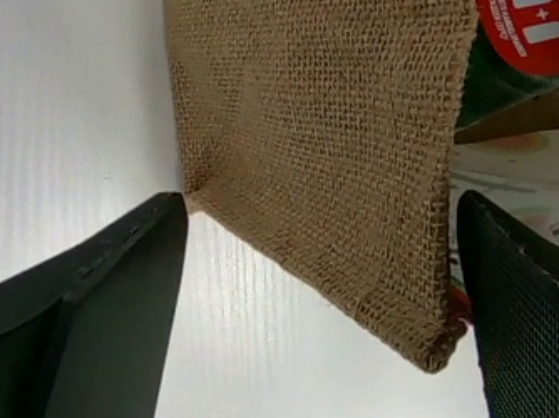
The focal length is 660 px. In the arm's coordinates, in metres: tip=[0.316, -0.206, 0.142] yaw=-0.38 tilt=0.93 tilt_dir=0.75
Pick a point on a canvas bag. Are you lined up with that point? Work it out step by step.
Canvas bag: at (323, 19)
Where the gripper would land, going straight down: (161, 158)
Offset right in the picture ~ 0.012 m
Offset up in the picture ~ 0.045 m
Picture right, in the arm's axes = (cos(yaw), sin(yaw)) = (cos(-0.38), sin(-0.38)) = (0.929, -0.371)
Picture up, in the arm's axes = (-sin(yaw), cos(yaw)) = (0.371, 0.929)
Move = offset right * picture right + offset up * picture up = 0.012 * (0.929, -0.371) + 0.045 * (0.371, 0.929) = (0.028, 0.037) m
New position = tip + move = (0.316, -0.206) + (0.028, 0.037) = (0.344, -0.169) m
Distance to move = sqrt(0.028**2 + 0.037**2) = 0.046 m
Lined up (within 0.02 m)? 0.046 >= 0.02, so no
